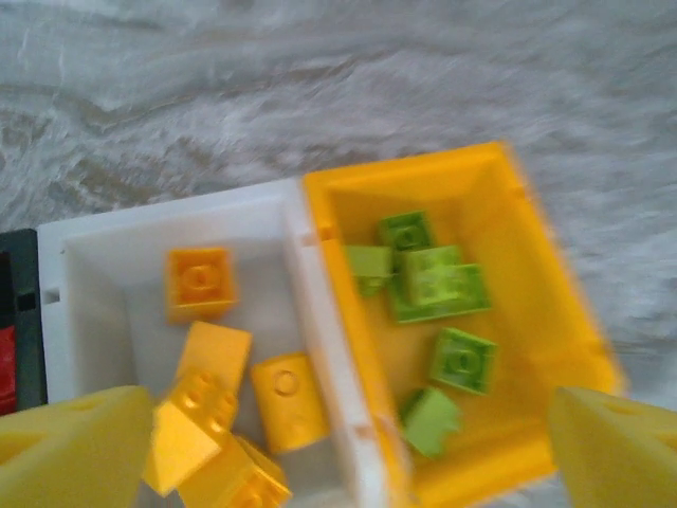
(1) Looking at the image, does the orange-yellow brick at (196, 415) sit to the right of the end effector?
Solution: no
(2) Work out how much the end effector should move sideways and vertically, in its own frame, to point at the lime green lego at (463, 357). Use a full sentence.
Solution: The in-plane displacement from the gripper axis to the lime green lego at (463, 357) amounts to 3 in right and 4 in down.
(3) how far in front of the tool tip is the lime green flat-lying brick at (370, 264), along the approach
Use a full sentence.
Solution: Depth-wise, along the approach, the lime green flat-lying brick at (370, 264) lies in front of the fingers by 6 in.
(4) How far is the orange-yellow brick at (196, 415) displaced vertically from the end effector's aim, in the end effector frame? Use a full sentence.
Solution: According to the wrist camera, the orange-yellow brick at (196, 415) sits relative to the claw's center line at 3 in down.
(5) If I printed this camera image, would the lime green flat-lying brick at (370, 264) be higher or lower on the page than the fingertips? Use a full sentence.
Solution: In the camera image, the lime green flat-lying brick at (370, 264) appears higher than the fingertips.
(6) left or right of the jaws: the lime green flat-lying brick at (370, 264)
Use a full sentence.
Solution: Horizontally, the lime green flat-lying brick at (370, 264) is offset from the gripper to the right.
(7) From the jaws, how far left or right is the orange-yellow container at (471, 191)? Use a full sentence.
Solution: To line the gripper up with the orange-yellow container at (471, 191), it needs to move 3 in right.
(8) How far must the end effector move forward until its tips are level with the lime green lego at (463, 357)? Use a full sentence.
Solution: Along the tool axis, the lime green lego at (463, 357) sits beyond the tool tip by 5 in.
